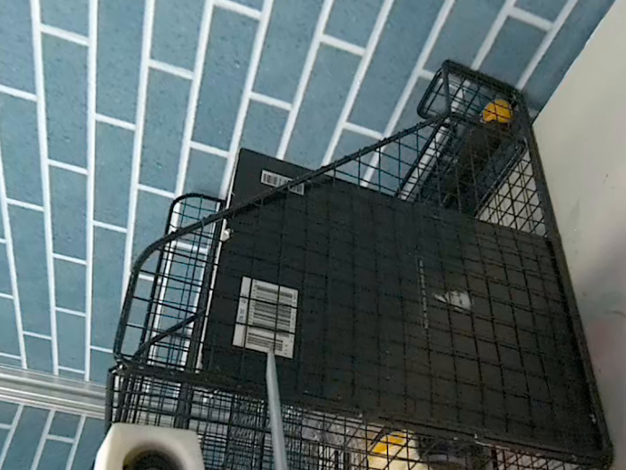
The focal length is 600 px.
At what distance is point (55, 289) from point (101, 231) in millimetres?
121

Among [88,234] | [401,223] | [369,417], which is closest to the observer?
[369,417]

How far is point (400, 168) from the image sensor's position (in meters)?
0.563

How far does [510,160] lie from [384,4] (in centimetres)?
14.5

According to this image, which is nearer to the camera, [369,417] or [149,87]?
[369,417]

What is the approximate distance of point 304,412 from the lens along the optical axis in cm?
26.6

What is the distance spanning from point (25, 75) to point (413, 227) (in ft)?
1.153

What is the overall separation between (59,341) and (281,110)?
44.7cm

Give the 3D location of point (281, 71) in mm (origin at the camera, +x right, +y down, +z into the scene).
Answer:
(-24, -117, 504)

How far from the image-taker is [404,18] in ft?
1.550

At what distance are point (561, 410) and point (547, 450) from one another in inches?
1.11

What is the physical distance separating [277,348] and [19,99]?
0.378 m

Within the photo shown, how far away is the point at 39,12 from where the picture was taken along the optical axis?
482 millimetres

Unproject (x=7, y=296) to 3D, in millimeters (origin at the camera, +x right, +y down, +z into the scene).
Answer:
(-362, 73, 713)

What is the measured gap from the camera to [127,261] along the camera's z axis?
2.172 ft

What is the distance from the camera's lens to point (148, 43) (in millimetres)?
494

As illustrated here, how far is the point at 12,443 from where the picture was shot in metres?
0.769

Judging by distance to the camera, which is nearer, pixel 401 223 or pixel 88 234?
pixel 401 223

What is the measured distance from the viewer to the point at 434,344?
1.014 feet

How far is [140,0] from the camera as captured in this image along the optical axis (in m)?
0.472

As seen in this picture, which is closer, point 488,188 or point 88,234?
point 488,188

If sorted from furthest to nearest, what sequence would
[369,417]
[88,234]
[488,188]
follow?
1. [88,234]
2. [488,188]
3. [369,417]

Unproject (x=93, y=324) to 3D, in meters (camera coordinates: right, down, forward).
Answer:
(-0.272, 0.109, 0.742)
